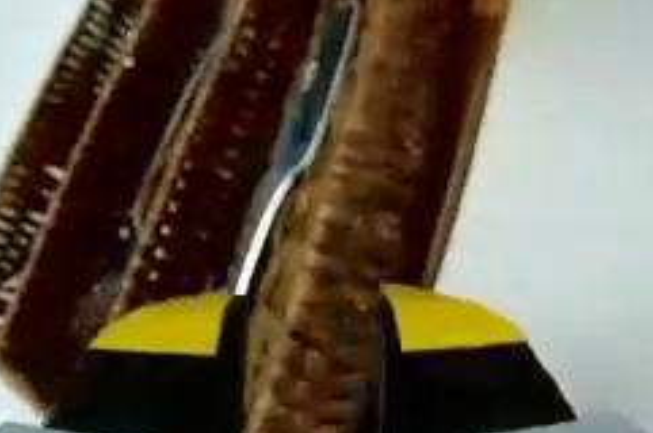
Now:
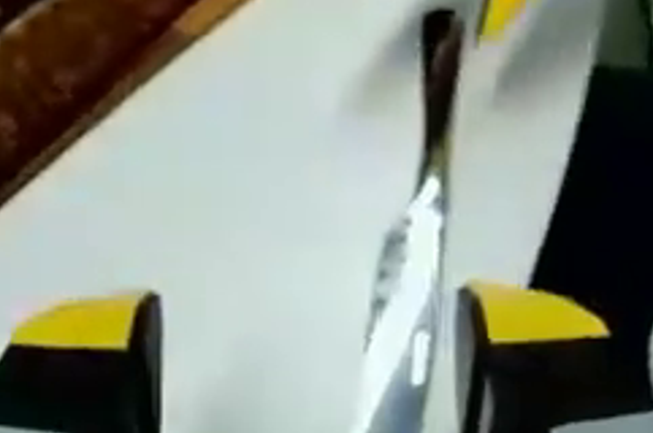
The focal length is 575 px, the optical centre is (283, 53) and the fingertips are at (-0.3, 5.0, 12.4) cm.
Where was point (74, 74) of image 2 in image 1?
[416, 124]
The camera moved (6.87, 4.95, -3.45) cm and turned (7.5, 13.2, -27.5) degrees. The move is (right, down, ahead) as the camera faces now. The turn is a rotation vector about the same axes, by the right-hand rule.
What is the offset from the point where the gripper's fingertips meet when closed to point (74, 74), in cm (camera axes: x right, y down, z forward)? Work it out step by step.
In image 1: (416, 124)
Lens distortion: too large to triangulate
Estimated depth ≈ 23.1 cm
Right of the camera ≈ -8.8 cm
Down from the camera ≈ 0.9 cm
From the fingertips = (right, down, depth) - fingertips = (-8.8, 0.9, 23.1) - (-0.3, 5.0, 12.4) = (-8.5, -4.1, 10.7) cm
Would the fingertips close on that exact spot? no
